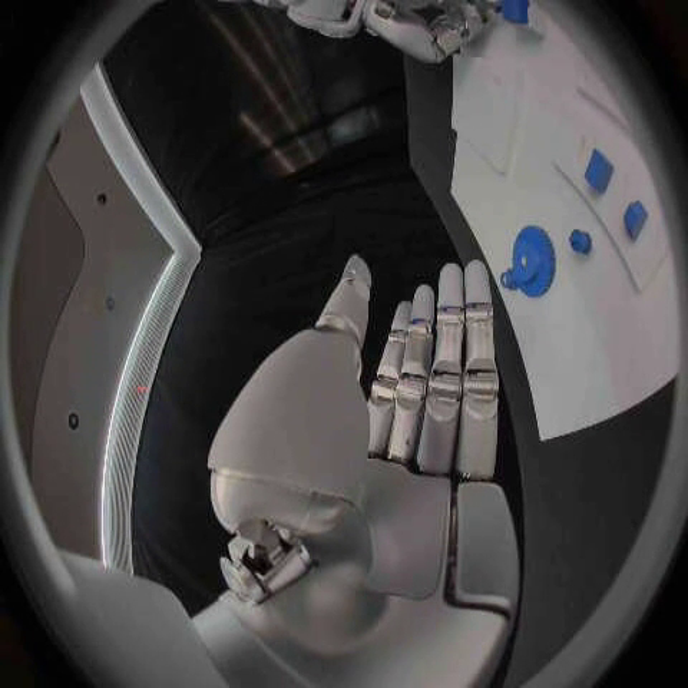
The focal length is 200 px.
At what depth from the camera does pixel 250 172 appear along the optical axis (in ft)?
3.288

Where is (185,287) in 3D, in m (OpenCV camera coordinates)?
(-1.320, -0.372, 1.254)

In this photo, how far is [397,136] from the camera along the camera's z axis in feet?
2.793

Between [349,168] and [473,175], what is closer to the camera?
[473,175]

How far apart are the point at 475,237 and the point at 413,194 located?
0.869 metres

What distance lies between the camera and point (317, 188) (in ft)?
3.602

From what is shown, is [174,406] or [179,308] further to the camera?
[179,308]

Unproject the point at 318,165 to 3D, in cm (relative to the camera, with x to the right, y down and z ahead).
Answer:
(-16.4, -90.2, 101.9)

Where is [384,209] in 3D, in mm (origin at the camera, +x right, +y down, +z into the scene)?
(213, -569, 922)

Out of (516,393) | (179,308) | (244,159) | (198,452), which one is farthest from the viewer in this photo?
(179,308)

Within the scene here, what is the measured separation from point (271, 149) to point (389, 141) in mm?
710

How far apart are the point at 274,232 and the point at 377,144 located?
779mm

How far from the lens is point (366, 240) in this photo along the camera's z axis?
0.866 metres

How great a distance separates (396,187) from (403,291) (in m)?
0.649

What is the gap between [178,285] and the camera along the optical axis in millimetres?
1200

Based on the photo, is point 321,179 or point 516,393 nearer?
point 516,393

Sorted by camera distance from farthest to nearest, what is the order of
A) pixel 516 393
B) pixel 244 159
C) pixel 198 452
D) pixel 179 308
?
1. pixel 179 308
2. pixel 244 159
3. pixel 198 452
4. pixel 516 393

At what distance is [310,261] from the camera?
0.913m

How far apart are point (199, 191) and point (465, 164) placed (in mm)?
1635

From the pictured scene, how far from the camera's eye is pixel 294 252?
3.193 ft

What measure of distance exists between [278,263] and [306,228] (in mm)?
233

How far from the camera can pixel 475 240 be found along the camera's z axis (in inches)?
10.19

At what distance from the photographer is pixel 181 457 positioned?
695 mm
